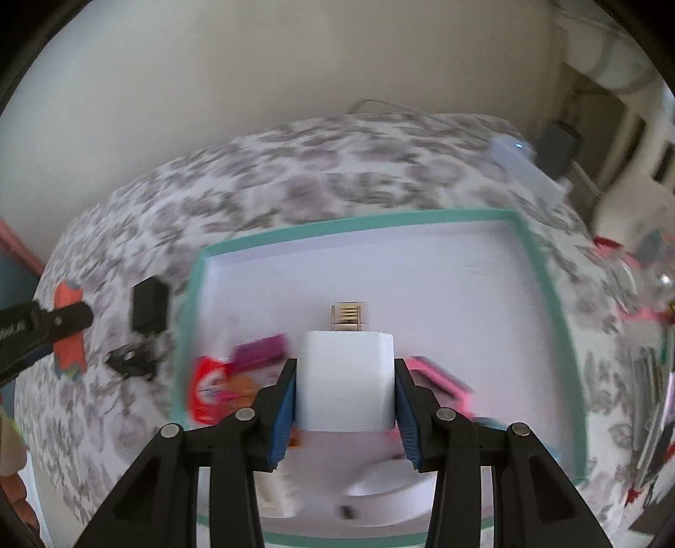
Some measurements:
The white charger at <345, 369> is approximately 0.040 metres in width.
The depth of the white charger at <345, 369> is 0.103 metres.
